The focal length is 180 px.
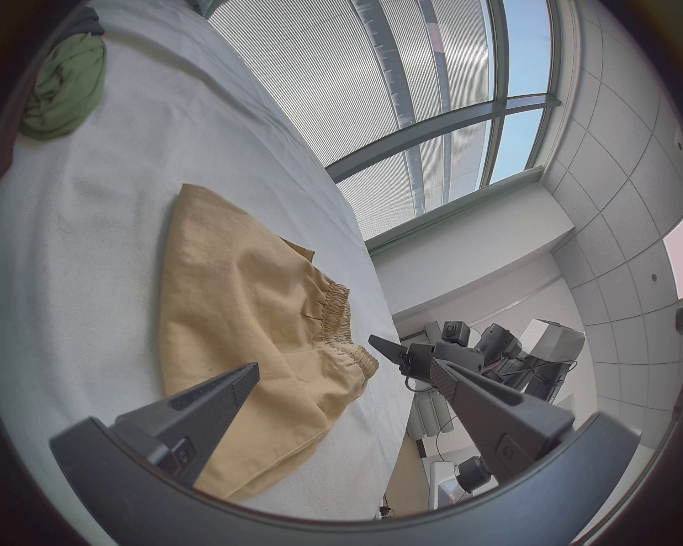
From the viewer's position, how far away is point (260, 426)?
100 mm

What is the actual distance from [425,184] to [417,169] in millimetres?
245

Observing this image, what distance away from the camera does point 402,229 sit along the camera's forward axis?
6.423 feet

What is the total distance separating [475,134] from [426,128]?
1.989ft

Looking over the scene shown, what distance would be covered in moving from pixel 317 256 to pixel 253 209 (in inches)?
7.15

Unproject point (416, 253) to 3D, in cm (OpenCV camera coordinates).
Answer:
(85.5, -22.9, 201.7)

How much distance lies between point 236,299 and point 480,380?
154 millimetres

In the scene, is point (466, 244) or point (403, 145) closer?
point (403, 145)

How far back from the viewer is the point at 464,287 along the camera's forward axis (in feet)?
5.956

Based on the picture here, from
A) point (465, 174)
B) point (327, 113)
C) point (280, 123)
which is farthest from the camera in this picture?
point (465, 174)

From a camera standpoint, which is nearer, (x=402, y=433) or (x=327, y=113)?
(x=402, y=433)

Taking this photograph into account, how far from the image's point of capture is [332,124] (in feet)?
3.302

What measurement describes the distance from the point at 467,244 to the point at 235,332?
228.5 cm

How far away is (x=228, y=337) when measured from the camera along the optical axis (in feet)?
0.369

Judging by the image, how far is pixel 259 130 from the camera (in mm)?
369

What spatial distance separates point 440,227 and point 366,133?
1.368 meters

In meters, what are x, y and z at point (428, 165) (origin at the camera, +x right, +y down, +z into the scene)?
(0.783, -0.971, 1.409)

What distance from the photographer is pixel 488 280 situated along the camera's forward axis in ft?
6.321

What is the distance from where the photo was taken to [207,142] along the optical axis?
188 millimetres

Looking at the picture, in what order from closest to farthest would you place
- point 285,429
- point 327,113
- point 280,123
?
point 285,429
point 280,123
point 327,113

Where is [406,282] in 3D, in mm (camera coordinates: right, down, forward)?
(732, 103, 1994)

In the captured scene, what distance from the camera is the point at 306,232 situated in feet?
1.314

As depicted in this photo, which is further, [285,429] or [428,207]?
[428,207]
